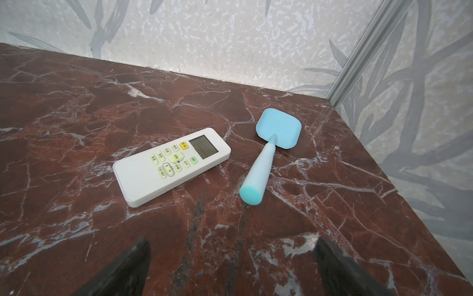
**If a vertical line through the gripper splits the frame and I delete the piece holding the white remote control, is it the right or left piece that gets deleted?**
Left

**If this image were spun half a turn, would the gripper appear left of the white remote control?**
Yes

